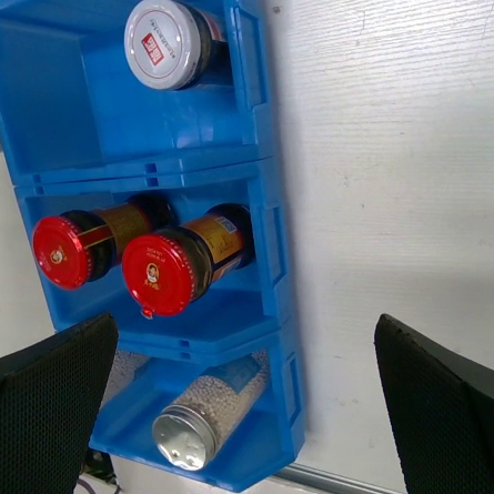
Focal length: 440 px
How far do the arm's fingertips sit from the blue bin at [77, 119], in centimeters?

40.6

